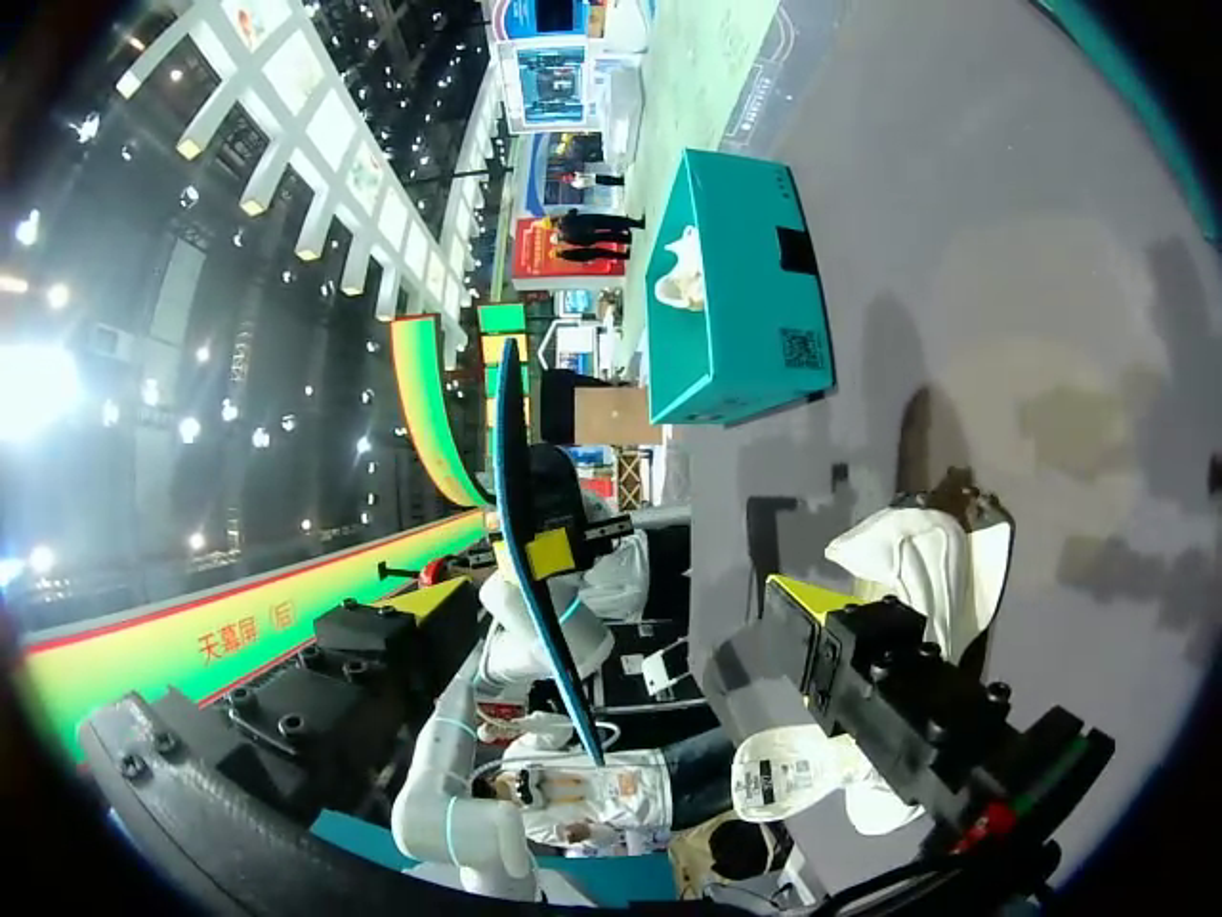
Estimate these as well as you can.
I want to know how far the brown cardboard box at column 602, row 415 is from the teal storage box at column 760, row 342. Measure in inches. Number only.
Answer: 188.0
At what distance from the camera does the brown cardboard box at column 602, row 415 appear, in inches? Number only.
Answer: 201.9
